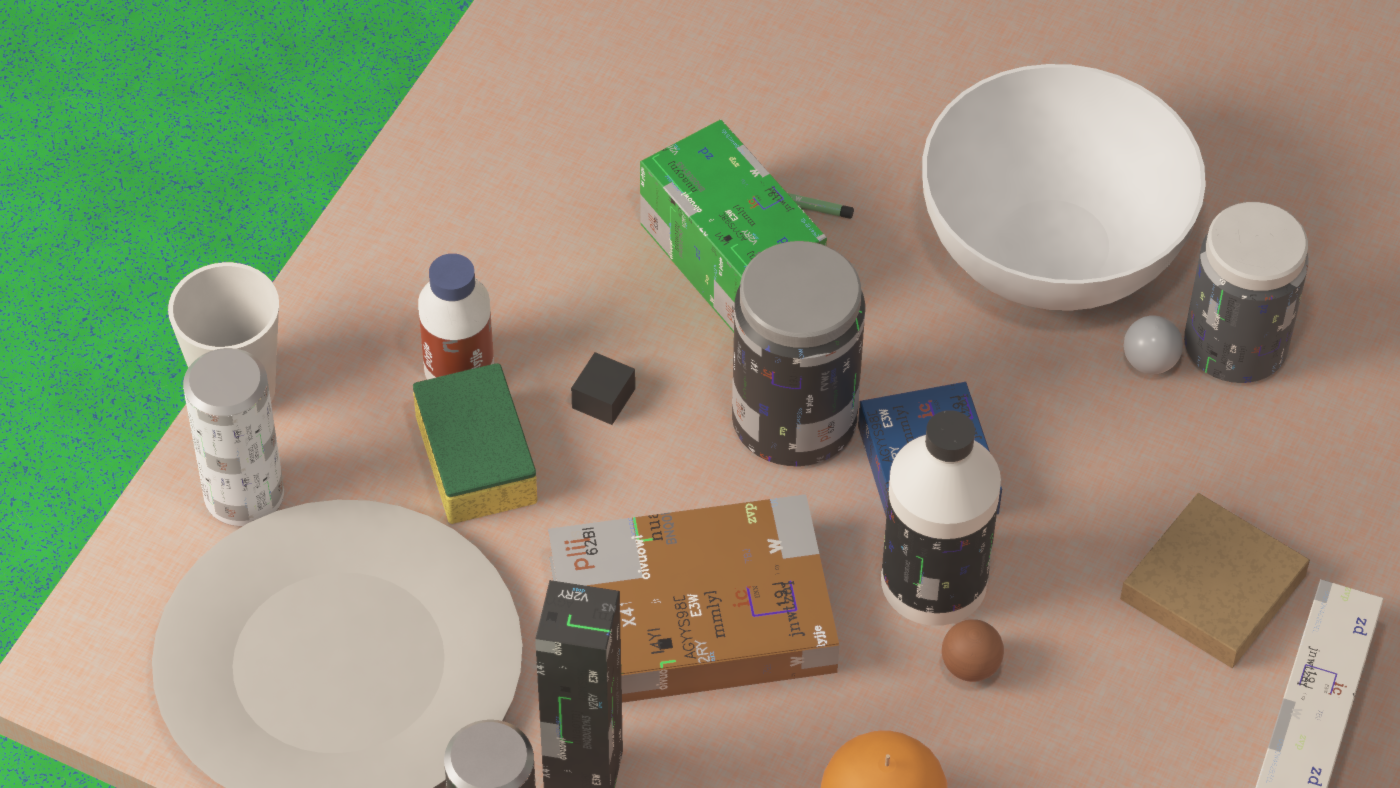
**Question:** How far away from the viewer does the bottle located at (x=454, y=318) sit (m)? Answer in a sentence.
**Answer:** From the viewpoint of this photo, the bottle located at (x=454, y=318) is 2.39 m away.

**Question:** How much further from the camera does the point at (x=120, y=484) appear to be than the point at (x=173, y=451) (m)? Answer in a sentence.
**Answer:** The point at (x=120, y=484) is more remote from the camera than the point at (x=173, y=451) by 0.87 m.

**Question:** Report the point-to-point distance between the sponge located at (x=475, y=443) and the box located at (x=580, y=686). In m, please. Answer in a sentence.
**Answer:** The distance from the sponge located at (x=475, y=443) to the box located at (x=580, y=686) is 0.28 m.

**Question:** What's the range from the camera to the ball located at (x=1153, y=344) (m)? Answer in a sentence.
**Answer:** By my estimate, the ball located at (x=1153, y=344) is 2.44 m from the camera.

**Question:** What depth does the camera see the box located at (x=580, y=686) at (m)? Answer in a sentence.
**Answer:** In this image, the depth of the box located at (x=580, y=686) is roughly 2.15 m.

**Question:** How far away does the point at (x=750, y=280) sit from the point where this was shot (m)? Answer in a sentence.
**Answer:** By my estimate, the point at (x=750, y=280) is 2.32 m from the camera.

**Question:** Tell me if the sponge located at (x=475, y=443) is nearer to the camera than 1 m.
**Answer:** No

